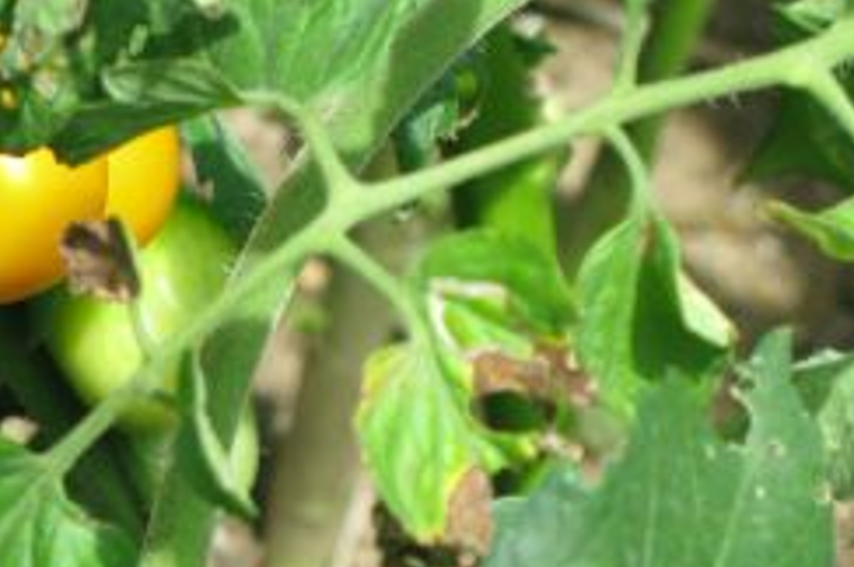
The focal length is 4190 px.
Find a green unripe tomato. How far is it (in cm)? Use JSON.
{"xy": [155, 313], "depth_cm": 77.4}
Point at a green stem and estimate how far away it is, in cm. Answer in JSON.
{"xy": [418, 75], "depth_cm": 69.3}
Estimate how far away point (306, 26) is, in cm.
68.5
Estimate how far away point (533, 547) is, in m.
0.56
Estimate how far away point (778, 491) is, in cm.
56.8
